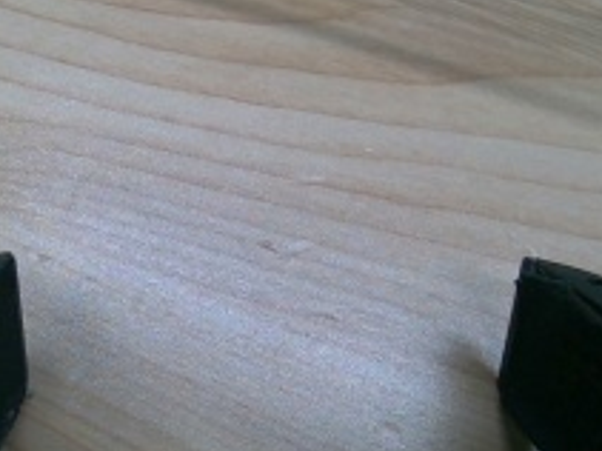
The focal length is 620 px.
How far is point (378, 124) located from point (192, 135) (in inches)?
1.50

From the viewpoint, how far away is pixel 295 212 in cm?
11.8

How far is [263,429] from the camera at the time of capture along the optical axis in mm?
96

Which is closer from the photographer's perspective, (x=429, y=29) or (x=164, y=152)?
(x=164, y=152)

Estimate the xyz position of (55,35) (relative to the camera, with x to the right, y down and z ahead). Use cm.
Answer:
(-5.5, -4.2, 13.5)

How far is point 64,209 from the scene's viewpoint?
0.112 m

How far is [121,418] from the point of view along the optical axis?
94 mm

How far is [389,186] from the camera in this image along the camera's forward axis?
0.408 feet

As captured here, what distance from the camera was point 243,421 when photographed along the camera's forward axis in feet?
0.317

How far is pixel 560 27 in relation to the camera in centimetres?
15.4

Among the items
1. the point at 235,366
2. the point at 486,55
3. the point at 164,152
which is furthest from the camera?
the point at 486,55

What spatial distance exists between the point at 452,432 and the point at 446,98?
7.0 centimetres

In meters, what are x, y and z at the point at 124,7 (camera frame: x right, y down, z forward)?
(-0.041, -0.050, 0.142)

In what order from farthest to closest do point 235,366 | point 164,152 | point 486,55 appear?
1. point 486,55
2. point 164,152
3. point 235,366

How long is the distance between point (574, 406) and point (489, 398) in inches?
1.00

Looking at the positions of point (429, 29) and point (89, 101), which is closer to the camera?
point (89, 101)

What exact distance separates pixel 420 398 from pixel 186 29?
9.3 centimetres

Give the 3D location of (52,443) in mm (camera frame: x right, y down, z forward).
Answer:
(-39, 34, 90)

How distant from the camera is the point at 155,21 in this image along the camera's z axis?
0.461ft

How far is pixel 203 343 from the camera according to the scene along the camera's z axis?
10.3 cm

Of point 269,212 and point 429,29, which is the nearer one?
point 269,212

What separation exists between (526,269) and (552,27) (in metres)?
0.082
